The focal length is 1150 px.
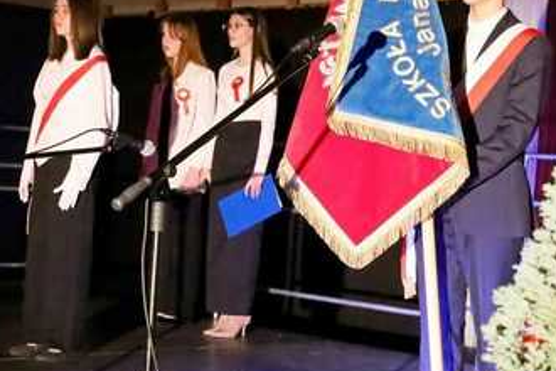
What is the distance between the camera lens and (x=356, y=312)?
6.55m

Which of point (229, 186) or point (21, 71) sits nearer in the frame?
point (229, 186)

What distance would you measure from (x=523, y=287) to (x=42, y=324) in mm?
3835

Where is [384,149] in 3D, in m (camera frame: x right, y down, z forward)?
(0.30, -0.10, 3.24)

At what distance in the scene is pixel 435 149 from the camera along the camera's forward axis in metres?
3.00

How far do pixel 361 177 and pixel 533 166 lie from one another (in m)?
2.87

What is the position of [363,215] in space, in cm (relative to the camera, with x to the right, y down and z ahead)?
(24, 8, 324)

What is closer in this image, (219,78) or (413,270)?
(413,270)

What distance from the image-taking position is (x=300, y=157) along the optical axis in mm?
3375

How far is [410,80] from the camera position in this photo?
3.04m

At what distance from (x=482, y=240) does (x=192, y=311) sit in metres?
3.45

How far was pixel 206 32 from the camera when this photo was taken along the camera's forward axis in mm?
7524

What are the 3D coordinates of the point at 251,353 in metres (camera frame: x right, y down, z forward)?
(-0.12, 0.78, 5.38)

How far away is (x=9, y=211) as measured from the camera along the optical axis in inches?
312

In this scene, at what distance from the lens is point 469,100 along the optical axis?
3.26 meters

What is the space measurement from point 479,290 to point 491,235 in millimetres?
157

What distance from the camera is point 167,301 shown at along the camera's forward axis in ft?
21.5

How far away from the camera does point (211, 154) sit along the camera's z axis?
618 centimetres

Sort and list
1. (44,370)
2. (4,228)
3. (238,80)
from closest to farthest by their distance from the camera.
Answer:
(44,370), (238,80), (4,228)

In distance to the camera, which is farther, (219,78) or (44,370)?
(219,78)

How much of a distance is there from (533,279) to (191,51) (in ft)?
15.6

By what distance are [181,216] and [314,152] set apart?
342cm

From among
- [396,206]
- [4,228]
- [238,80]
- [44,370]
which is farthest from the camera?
[4,228]
